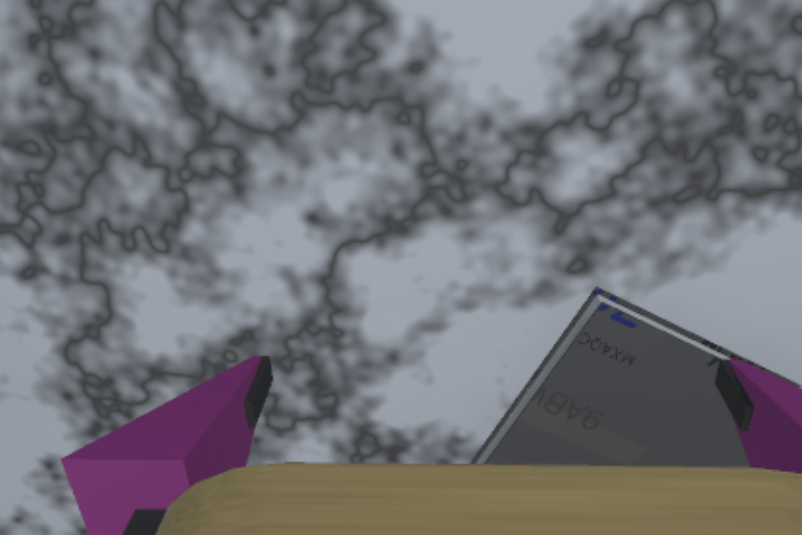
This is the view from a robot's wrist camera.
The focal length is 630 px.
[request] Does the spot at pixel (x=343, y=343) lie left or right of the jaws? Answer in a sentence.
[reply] Compared with the jaws, the spot at pixel (x=343, y=343) is off to the left.
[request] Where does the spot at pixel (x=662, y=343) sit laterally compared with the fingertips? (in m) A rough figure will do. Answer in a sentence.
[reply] The lateral move that lines the hand up with the spot at pixel (x=662, y=343) is 0.06 meters to the right.
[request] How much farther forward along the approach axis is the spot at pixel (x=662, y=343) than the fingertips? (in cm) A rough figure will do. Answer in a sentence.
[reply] Counting only the direction the gripper points, the spot at pixel (x=662, y=343) is ahead of the jaw tips by 4 centimeters.
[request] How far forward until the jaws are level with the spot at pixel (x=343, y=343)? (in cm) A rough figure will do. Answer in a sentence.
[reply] The along-axis distance from the fingertips to the spot at pixel (x=343, y=343) works out to 5 centimeters.
